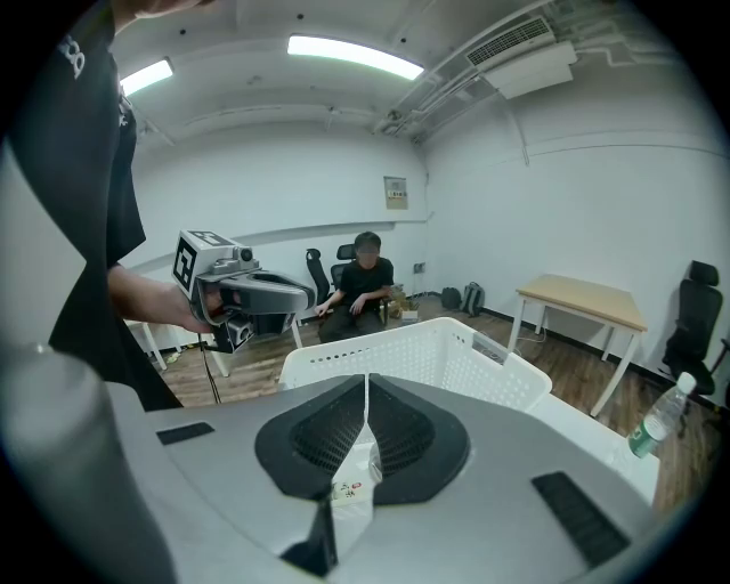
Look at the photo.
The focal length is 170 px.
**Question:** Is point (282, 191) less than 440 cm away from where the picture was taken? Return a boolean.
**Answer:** true

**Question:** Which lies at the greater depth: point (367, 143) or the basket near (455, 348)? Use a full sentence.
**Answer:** Comparing how far point (367, 143) and the basket near (455, 348) are from the camera, the farther is point (367, 143).

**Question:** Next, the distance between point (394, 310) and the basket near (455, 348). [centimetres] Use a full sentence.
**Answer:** Going straight from point (394, 310) to the basket near (455, 348) covers 214.5 cm.

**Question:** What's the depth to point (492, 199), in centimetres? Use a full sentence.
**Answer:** The camera sees point (492, 199) at a depth of 189.2 cm.

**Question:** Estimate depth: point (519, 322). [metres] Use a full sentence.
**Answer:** Seen from the camera, point (519, 322) lies at a depth of 1.150 m.

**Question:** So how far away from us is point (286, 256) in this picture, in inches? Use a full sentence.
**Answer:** From where the picture was taken, point (286, 256) is about 93.2 in away.

